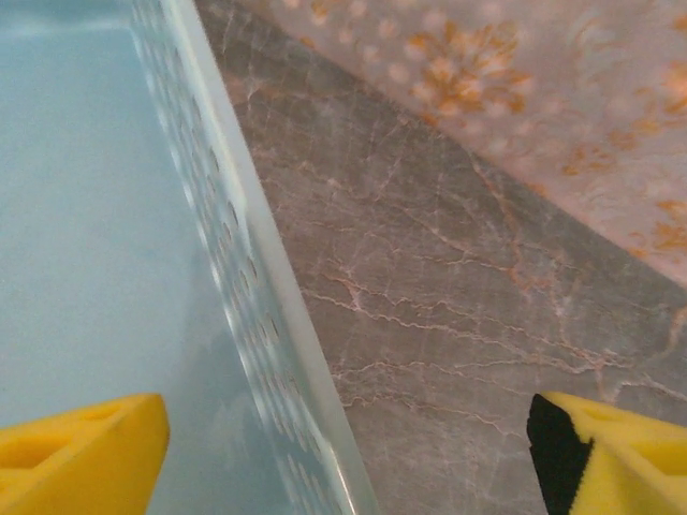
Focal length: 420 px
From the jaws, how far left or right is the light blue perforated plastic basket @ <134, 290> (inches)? It comes to 3.1in left.
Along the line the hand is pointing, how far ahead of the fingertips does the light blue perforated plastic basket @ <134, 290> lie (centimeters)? The light blue perforated plastic basket @ <134, 290> is 6.7cm ahead.
